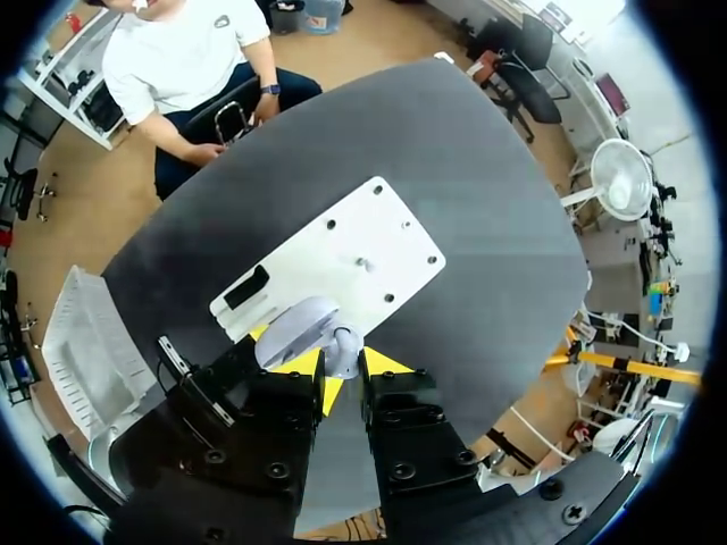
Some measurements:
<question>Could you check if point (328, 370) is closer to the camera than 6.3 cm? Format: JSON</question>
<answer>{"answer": false}</answer>
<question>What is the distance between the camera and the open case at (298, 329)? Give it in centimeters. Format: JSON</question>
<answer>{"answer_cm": 10.3}</answer>
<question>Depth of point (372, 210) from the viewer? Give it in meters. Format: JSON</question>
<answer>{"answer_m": 0.317}</answer>
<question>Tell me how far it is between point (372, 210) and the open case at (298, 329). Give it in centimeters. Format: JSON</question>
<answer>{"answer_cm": 24.3}</answer>
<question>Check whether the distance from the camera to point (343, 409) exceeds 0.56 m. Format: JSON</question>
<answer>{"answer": false}</answer>
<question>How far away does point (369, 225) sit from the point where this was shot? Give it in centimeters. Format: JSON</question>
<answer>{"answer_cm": 31.5}</answer>
